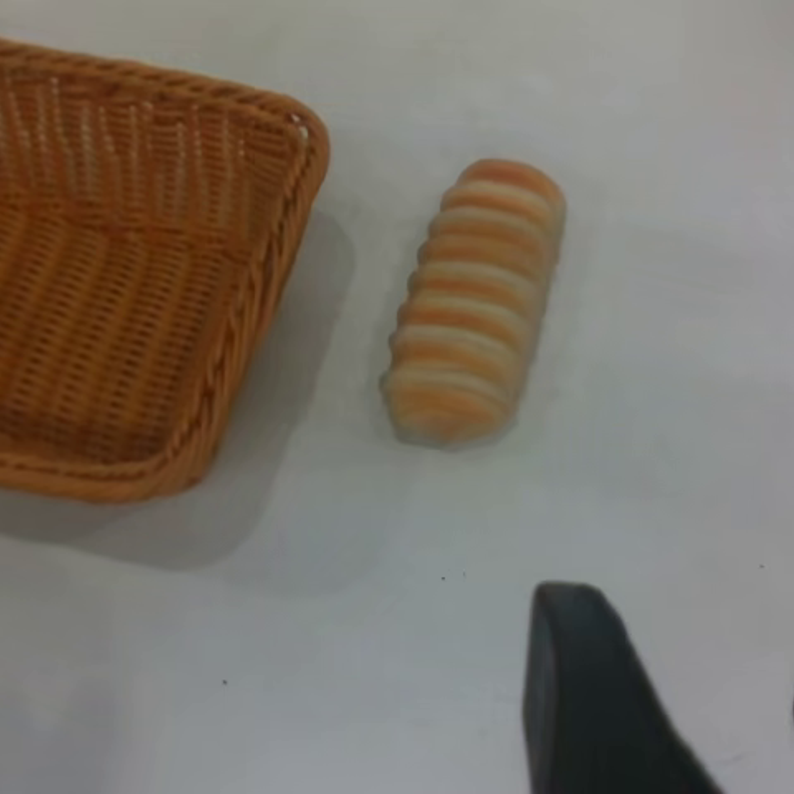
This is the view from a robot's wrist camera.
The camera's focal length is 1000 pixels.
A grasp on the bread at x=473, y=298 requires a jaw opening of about 6.2 centimeters.
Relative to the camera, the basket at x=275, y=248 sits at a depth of 42.9 centimeters.
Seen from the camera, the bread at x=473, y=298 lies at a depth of 45.1 centimeters.
